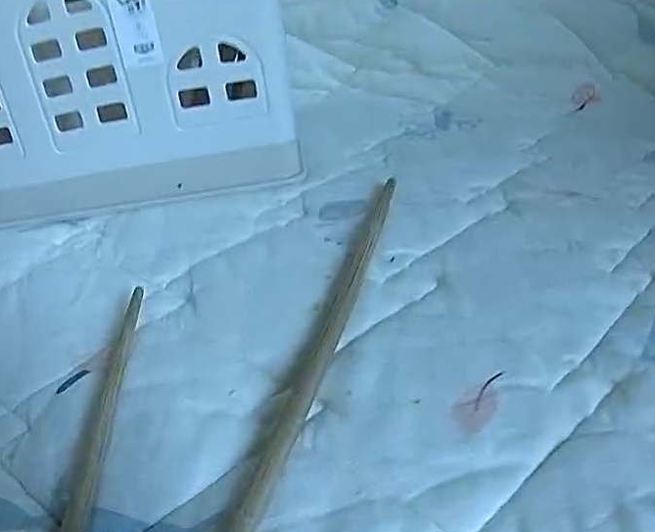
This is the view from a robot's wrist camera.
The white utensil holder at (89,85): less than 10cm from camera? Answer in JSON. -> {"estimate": false}
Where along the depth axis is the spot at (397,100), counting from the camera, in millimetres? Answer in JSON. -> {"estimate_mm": 399}
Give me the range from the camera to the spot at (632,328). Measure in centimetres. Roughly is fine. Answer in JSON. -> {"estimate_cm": 20}
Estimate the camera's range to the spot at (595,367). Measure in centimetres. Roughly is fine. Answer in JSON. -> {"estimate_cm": 19}
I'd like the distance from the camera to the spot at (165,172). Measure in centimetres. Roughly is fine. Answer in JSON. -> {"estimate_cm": 29}
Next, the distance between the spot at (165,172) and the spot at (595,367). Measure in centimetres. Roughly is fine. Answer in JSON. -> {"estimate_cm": 21}
